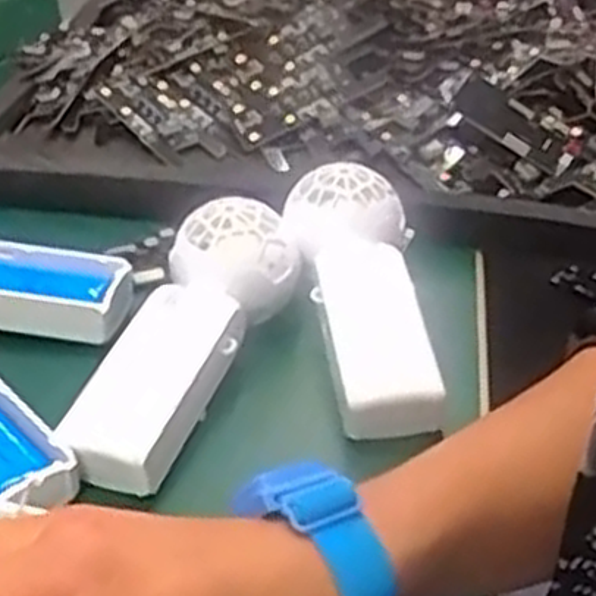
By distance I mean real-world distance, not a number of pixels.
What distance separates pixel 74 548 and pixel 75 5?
65.6cm

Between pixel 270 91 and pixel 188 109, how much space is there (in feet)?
0.18

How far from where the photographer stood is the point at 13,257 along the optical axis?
55.1 cm

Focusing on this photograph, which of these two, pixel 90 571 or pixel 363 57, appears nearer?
pixel 90 571

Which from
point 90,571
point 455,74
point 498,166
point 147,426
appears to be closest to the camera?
point 90,571

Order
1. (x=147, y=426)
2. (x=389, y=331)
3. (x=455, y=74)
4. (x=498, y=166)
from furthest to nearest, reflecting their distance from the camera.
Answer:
(x=455, y=74) → (x=498, y=166) → (x=389, y=331) → (x=147, y=426)

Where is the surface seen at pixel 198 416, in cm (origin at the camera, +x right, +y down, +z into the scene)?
(-4.4, 5.2, 47.0)

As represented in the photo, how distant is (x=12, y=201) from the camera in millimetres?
638

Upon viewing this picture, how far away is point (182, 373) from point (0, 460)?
3.35 inches

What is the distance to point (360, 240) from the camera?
0.53m

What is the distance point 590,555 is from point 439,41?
0.41m

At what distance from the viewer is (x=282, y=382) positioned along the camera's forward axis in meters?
0.52

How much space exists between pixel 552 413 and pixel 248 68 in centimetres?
37.9

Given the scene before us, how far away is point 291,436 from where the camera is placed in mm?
509

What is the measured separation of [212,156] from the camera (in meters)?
0.67

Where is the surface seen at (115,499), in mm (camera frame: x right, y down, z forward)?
(-76, 84, 438)

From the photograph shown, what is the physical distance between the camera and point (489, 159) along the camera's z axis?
2.057 ft

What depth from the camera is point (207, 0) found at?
2.501ft

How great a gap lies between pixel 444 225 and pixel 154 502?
249 millimetres

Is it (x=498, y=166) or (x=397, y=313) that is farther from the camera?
(x=498, y=166)

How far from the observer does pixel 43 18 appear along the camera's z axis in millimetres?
1070

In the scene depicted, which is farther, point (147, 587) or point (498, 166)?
point (498, 166)

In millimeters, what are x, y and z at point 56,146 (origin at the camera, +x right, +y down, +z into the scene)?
(-154, -96, 689)
